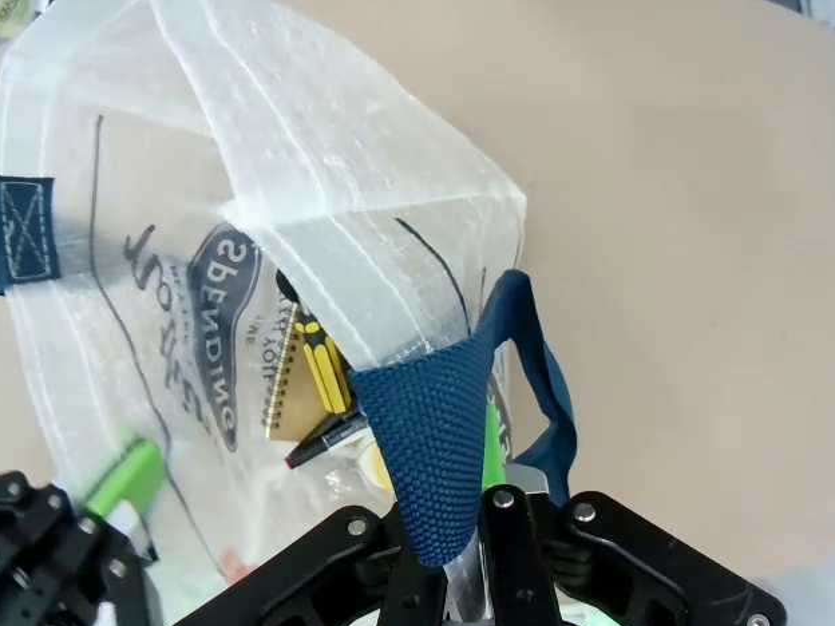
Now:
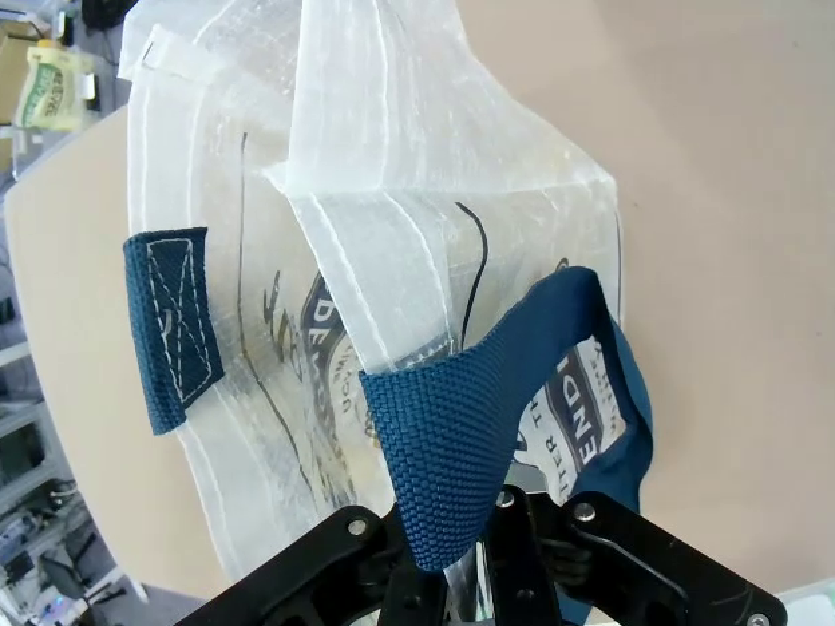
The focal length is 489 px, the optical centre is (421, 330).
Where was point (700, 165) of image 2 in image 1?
[603, 158]
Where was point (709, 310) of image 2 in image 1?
[588, 295]
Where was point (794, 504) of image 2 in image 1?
[652, 504]
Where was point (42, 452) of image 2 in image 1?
out of view
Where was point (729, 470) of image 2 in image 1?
[589, 456]
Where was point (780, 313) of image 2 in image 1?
[658, 312]
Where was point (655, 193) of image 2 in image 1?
[554, 175]
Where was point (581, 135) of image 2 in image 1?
[495, 109]
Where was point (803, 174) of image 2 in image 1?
[704, 188]
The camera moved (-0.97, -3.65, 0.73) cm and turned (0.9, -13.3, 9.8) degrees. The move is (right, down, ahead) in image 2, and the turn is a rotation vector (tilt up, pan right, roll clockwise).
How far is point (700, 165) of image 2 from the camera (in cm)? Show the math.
Match in image 1: (603, 158)
Lens distortion: too large to triangulate
Estimated depth: about 29.9 cm
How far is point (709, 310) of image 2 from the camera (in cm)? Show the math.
Match in image 1: (588, 295)
Lens distortion: too large to triangulate
Estimated depth: about 32.1 cm
